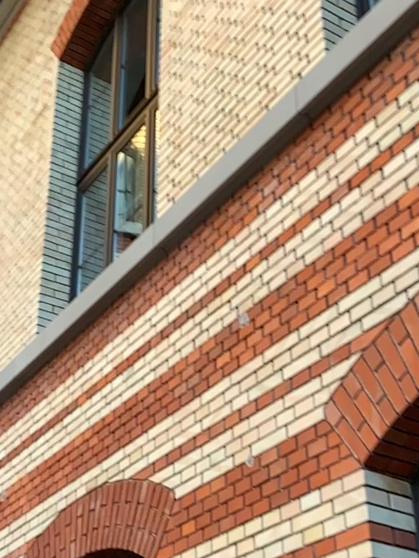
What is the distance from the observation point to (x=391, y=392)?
12.7ft

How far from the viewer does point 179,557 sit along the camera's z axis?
4.73 meters

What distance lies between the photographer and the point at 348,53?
15.4 ft

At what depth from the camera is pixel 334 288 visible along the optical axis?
4404 mm

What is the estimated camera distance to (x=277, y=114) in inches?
196

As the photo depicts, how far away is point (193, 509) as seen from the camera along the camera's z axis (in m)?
4.78

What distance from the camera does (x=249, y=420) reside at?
182 inches

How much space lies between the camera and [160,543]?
4864 mm
